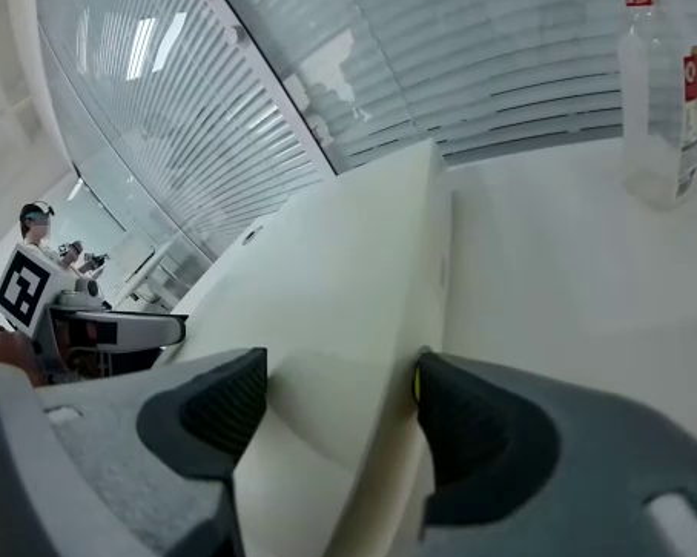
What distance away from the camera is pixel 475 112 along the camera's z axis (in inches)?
9.56

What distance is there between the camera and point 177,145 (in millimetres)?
531

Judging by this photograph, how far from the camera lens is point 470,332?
159mm

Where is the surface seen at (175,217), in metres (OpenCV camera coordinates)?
(-0.898, -0.293, 0.994)

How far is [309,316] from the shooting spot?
0.378ft

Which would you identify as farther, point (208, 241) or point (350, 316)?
point (208, 241)

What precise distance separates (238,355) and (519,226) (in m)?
0.235

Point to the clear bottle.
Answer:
[654,85]

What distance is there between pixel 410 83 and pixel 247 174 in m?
0.440

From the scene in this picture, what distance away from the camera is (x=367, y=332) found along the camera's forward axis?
0.327 feet

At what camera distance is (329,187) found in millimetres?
199

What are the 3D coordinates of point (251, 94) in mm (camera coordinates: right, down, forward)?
(-183, -342, 329)

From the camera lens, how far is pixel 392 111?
0.938 feet

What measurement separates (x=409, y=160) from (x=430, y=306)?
10.9 centimetres

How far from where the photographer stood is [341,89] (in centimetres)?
28.3

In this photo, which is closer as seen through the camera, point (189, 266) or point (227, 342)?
point (227, 342)

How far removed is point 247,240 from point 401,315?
501mm

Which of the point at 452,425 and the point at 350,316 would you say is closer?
the point at 452,425
